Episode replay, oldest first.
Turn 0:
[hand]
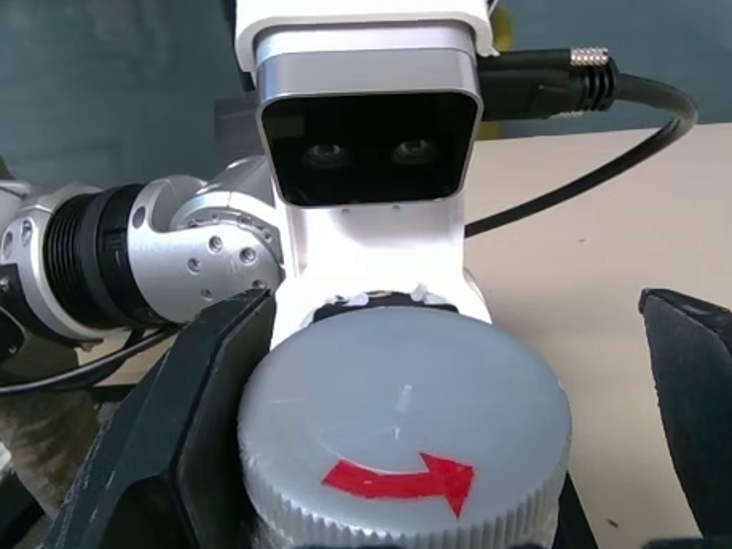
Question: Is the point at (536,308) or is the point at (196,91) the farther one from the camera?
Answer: point at (196,91)

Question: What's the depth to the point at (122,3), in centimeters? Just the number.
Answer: 101.7

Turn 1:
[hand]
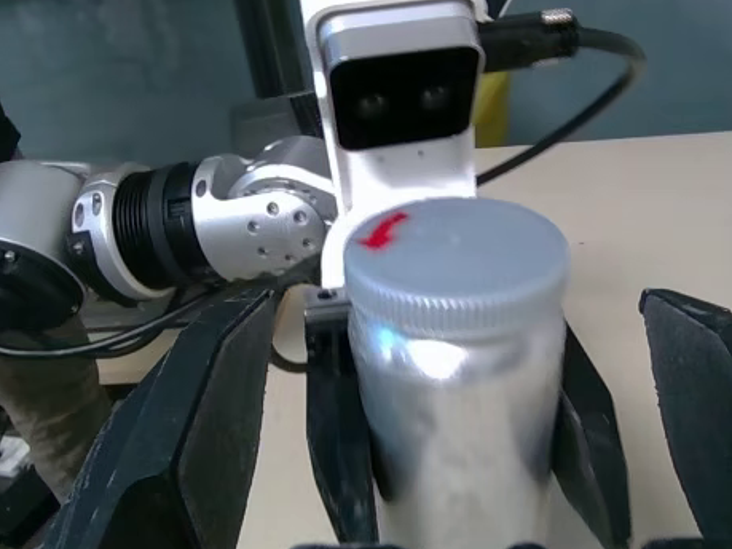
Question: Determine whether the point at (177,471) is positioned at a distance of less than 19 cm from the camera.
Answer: Yes.

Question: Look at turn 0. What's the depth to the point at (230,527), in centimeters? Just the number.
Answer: 9.5

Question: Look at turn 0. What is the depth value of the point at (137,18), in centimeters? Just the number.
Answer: 103.0

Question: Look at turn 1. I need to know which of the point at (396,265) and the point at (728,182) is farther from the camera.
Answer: point at (728,182)

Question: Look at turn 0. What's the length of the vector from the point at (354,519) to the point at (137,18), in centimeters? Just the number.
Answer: 110.8

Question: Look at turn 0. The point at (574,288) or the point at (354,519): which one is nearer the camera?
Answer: point at (354,519)

